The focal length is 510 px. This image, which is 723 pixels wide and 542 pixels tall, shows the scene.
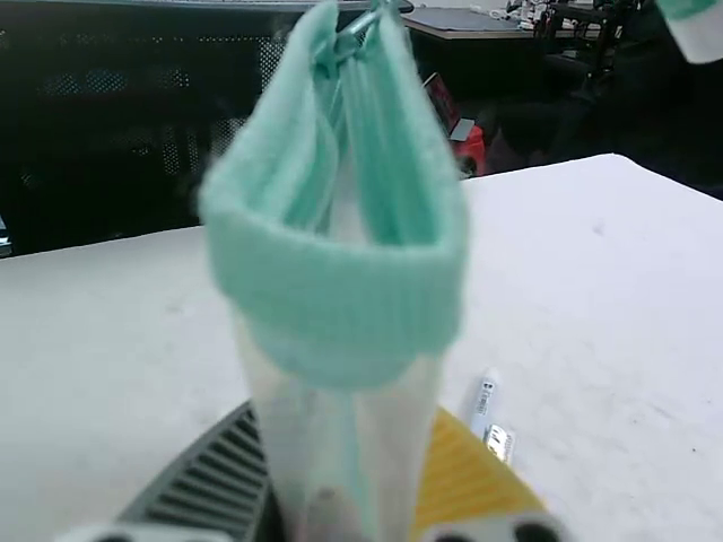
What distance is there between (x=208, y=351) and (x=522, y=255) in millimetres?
295

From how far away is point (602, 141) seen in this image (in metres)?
1.54

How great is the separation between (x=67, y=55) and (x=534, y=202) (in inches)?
19.12

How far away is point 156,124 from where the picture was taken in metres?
0.54

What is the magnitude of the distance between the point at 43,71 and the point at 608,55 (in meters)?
1.70

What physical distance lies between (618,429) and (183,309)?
0.999 feet

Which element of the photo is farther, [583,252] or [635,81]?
[635,81]

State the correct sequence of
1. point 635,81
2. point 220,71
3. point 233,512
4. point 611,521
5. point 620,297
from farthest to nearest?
point 635,81 > point 220,71 > point 620,297 > point 611,521 > point 233,512

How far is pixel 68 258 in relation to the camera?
0.43 m

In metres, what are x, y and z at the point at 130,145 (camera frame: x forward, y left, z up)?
(0.543, 0.246, 0.135)

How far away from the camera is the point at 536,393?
0.33 meters

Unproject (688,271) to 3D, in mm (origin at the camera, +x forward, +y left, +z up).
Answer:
(470, -300, 1)

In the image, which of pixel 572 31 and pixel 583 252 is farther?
pixel 572 31

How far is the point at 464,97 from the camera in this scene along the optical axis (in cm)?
214.9

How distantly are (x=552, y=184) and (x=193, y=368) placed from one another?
484 mm

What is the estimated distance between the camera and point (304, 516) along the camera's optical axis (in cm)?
12.3

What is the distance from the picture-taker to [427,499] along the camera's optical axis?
131 mm

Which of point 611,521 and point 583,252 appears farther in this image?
point 583,252

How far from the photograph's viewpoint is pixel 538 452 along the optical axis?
293 millimetres

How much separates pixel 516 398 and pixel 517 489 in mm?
208

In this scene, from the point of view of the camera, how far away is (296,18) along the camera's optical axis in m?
0.48

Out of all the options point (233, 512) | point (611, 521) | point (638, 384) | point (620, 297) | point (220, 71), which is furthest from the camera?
point (220, 71)

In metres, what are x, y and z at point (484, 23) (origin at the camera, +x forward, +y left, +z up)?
(2.095, -0.499, 1.020)
